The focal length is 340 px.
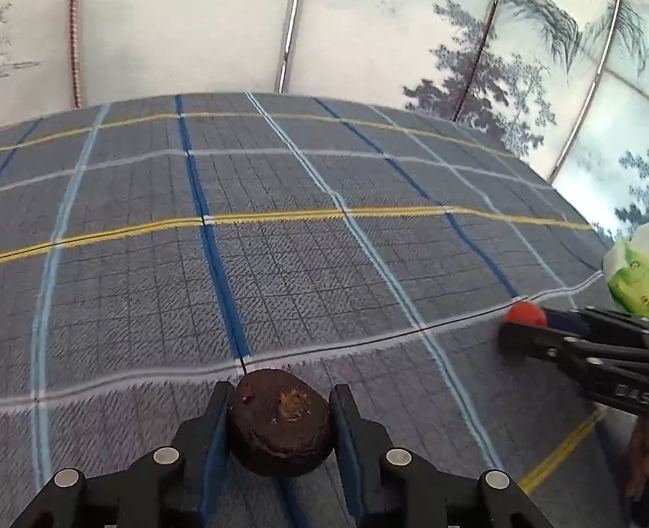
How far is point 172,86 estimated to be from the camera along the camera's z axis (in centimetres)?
65.1

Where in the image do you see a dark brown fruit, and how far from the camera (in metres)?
[279,429], 0.086 metres

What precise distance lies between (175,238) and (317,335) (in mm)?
106

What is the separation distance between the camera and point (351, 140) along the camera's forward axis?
0.380 metres

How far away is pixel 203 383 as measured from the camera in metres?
0.132

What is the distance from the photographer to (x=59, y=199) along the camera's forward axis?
19.9cm

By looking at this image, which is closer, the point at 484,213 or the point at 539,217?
the point at 484,213

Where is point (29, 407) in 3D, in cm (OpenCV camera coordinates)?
(-12.9, 6.0, 9.5)

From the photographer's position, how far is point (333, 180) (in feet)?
0.959

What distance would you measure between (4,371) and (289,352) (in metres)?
0.147

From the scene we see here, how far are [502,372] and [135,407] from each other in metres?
0.200

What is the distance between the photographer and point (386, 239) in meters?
0.244

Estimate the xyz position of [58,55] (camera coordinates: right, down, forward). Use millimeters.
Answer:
(-567, -509, 476)

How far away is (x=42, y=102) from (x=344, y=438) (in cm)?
94.3

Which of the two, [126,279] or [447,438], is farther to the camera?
[126,279]

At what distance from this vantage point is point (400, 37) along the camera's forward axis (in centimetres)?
69.9

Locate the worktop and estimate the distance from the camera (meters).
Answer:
[279, 272], 0.193 meters

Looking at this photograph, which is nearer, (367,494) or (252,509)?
(367,494)

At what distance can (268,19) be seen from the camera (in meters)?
0.625
